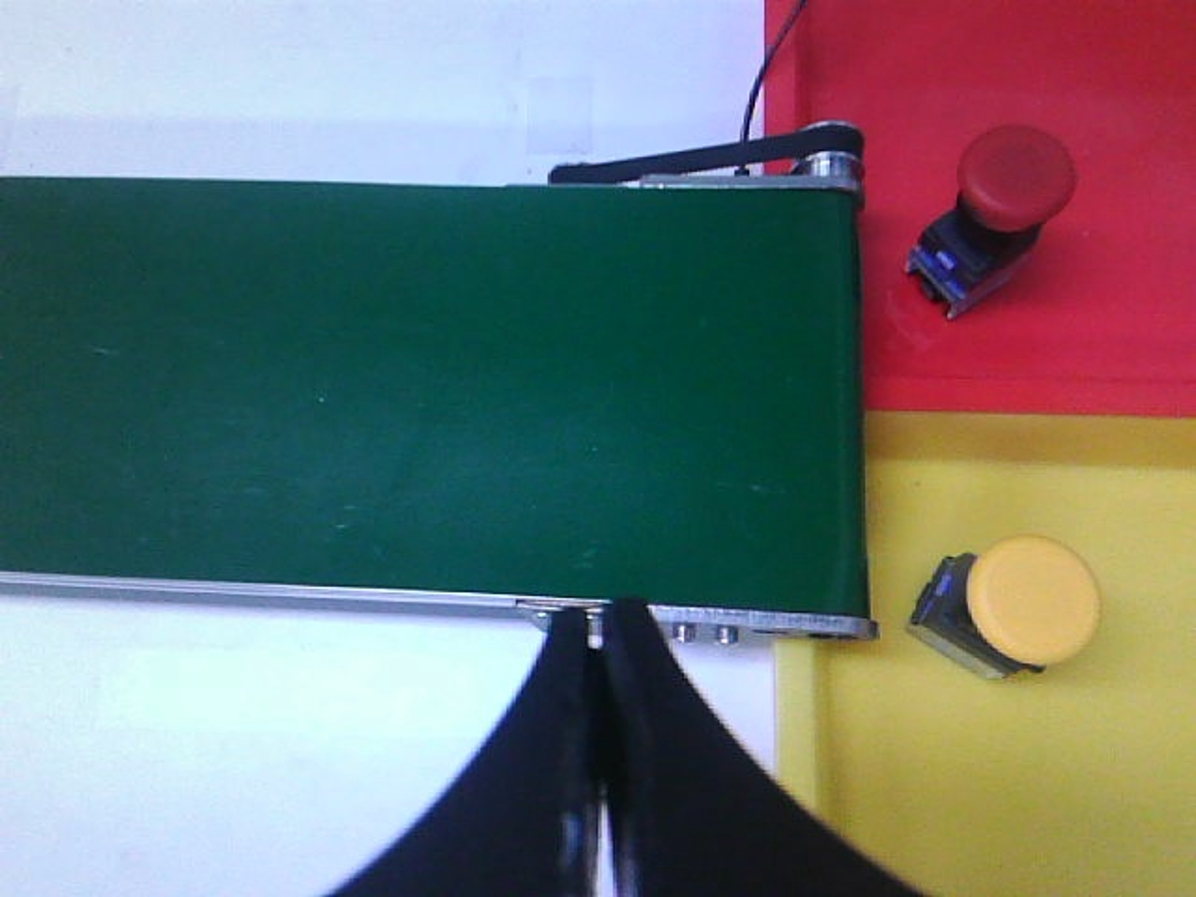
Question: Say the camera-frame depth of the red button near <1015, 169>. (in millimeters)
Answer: I'd say 312 mm.

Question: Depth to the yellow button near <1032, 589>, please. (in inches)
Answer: It's roughly 10.7 in from the lens.

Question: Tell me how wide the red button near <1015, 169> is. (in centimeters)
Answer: It's about 3.7 cm across.

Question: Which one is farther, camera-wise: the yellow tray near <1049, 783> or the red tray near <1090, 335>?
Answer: The red tray lies farther out.

